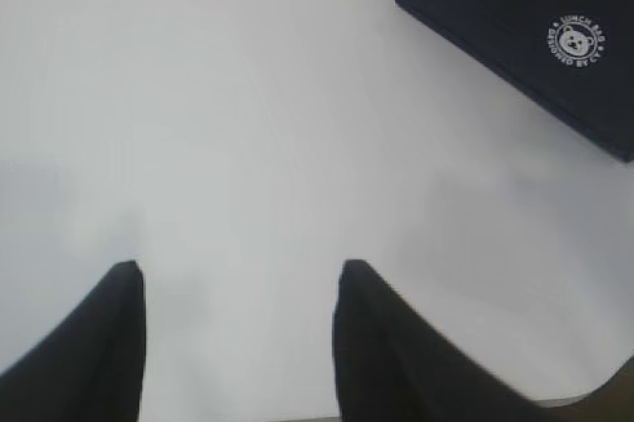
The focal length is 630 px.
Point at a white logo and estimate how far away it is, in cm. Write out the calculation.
Pixel: (576, 38)
Opposite edges: (548, 41), (604, 41)
Size in pixels = 604 − 548 = 56 px
True size ≈ 3.0 cm
Distance = focal length × true size ÷ size in pixels = 630 × 3.0 ÷ 56 = 33.8 cm
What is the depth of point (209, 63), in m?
0.44
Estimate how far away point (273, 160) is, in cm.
38.8
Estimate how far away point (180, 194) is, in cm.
37.7
